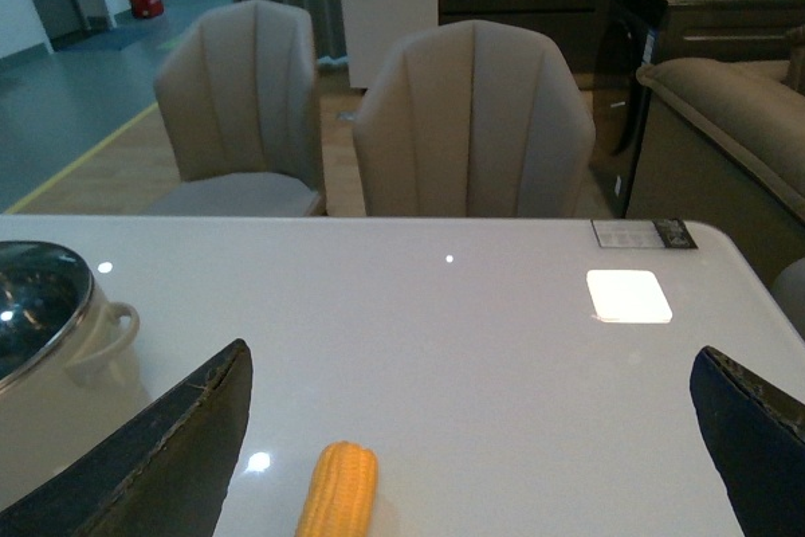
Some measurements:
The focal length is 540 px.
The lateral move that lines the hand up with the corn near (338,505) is seventy-two millimetres left.
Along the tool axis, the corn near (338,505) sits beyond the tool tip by one hundred fifty-nine millimetres.
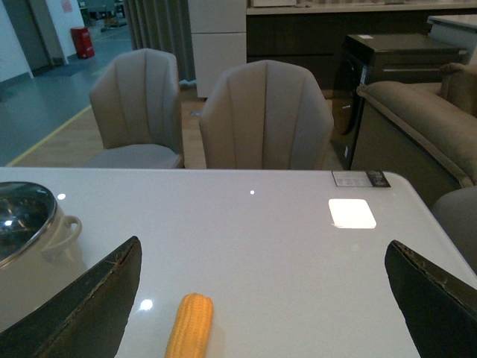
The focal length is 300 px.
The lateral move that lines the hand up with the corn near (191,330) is seventy millimetres left.
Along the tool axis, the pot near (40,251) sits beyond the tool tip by two hundred twenty millimetres.
